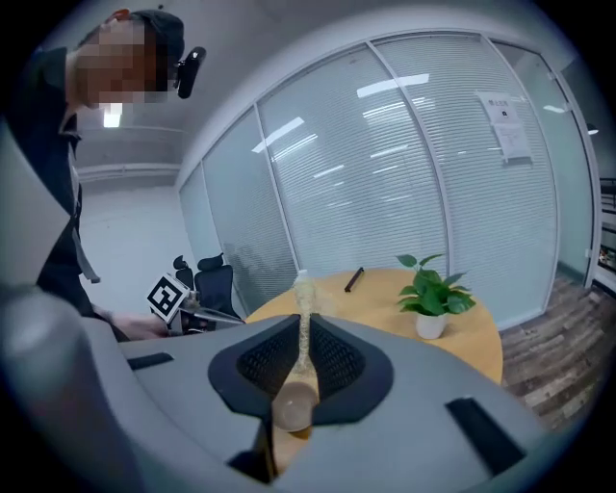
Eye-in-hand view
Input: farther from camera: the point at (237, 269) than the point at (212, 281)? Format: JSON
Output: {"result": true}
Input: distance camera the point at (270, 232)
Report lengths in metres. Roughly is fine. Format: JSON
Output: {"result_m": 1.3}
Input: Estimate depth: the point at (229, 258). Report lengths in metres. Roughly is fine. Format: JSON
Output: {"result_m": 1.8}
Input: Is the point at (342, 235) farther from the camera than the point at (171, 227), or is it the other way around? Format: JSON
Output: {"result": "point at (171, 227)"}
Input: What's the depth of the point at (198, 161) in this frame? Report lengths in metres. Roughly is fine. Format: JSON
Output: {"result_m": 1.6}
